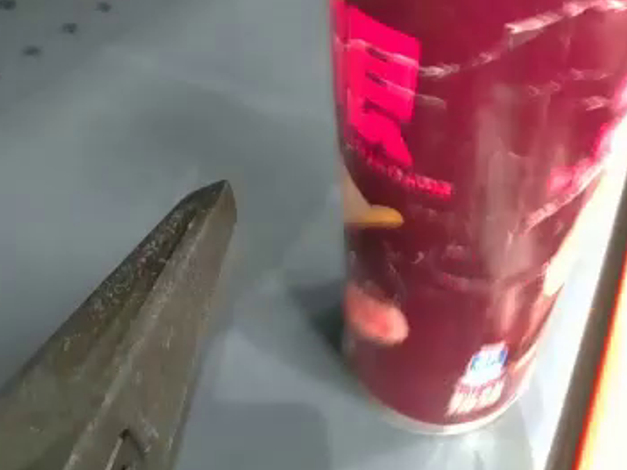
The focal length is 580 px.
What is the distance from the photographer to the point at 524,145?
10.3cm

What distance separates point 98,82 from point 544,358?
23.6 centimetres

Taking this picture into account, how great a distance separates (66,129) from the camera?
0.275m

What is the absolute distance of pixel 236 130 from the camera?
0.896ft

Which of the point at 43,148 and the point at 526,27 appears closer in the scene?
the point at 526,27

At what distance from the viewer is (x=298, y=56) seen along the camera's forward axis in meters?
0.313

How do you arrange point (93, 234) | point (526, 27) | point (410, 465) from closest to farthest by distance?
point (526, 27) < point (410, 465) < point (93, 234)

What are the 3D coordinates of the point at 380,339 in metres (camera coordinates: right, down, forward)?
(0.019, 0.029, 0.161)

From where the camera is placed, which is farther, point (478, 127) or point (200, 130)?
point (200, 130)

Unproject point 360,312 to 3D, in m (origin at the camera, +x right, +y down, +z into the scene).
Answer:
(0.013, 0.021, 0.161)

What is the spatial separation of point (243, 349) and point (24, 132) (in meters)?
0.148

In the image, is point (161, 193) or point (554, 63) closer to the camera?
point (554, 63)

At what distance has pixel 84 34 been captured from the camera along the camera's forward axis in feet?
1.037

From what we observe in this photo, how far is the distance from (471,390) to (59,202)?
0.569 feet

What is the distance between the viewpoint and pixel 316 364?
7.63 inches

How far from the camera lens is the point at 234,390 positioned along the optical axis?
19.0 cm

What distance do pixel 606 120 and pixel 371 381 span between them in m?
0.109

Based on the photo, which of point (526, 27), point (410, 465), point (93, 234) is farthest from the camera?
point (93, 234)

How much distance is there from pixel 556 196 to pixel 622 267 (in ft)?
0.395

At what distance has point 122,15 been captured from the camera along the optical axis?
1.085ft

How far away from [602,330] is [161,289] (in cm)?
16.1

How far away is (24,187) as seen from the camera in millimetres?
252

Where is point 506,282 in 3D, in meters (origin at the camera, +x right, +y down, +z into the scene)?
(0.045, 0.011, 0.133)
